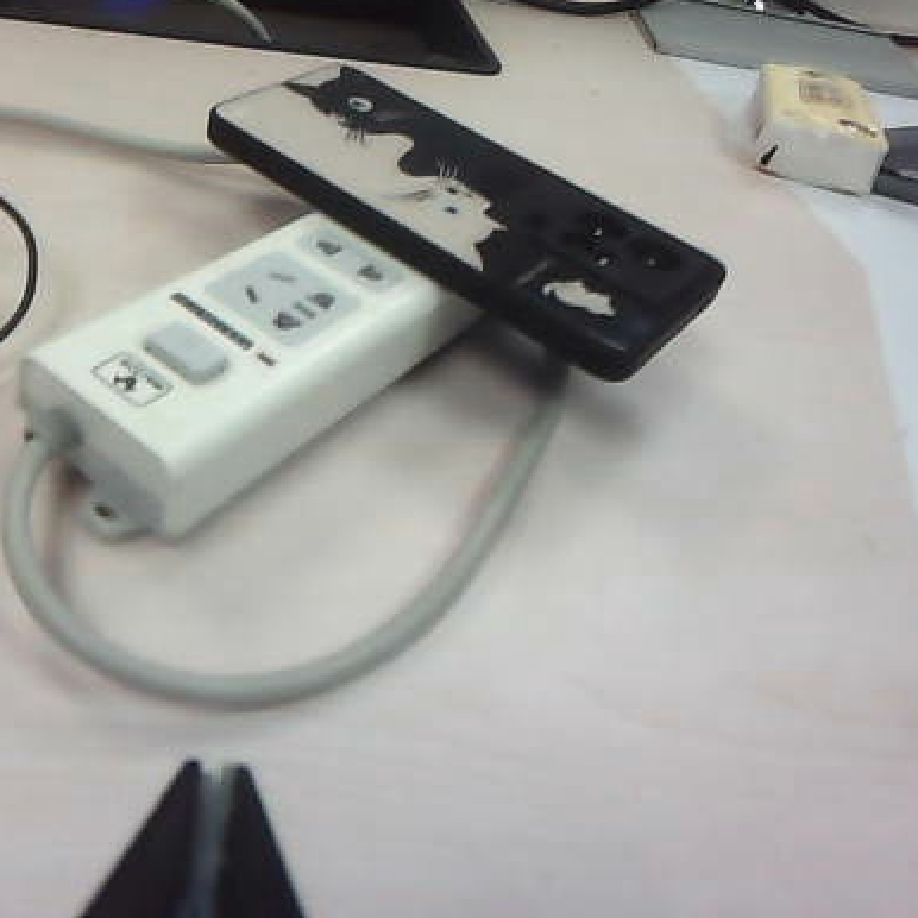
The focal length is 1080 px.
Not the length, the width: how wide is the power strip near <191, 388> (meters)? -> 0.060 meters.
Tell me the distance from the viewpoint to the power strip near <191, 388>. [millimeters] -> 276 millimeters.
